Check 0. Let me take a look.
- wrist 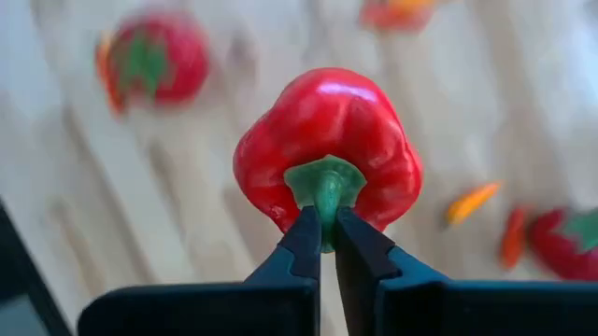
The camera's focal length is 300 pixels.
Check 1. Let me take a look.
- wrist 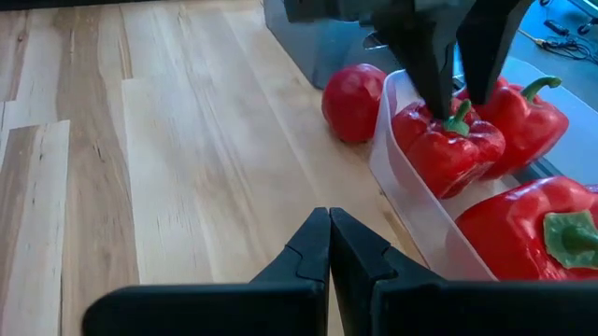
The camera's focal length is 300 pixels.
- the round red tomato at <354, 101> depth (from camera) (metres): 0.250
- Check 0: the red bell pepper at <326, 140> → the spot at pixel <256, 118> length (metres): 0.165
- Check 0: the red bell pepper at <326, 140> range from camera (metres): 0.114
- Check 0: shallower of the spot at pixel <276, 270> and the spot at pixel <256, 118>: spot at pixel <276, 270>
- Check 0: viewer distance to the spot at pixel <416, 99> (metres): 0.267
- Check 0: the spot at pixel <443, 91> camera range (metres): 0.266
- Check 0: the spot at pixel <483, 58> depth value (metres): 0.264
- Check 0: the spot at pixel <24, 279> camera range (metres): 0.274
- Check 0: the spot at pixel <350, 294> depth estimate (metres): 0.078
